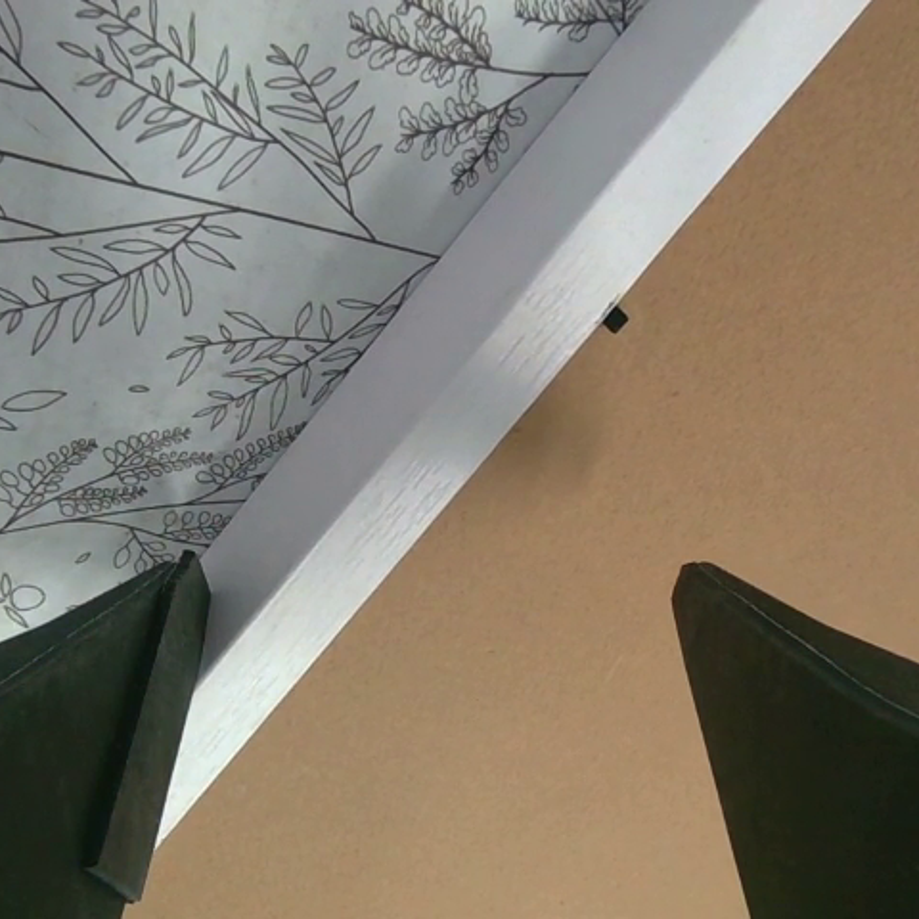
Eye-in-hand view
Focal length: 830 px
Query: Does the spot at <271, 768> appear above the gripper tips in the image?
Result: No.
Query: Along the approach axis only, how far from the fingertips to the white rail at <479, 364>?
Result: ~0.9 inches.
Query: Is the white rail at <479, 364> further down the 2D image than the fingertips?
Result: No.
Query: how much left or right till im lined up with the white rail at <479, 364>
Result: Right: 0.3 inches.
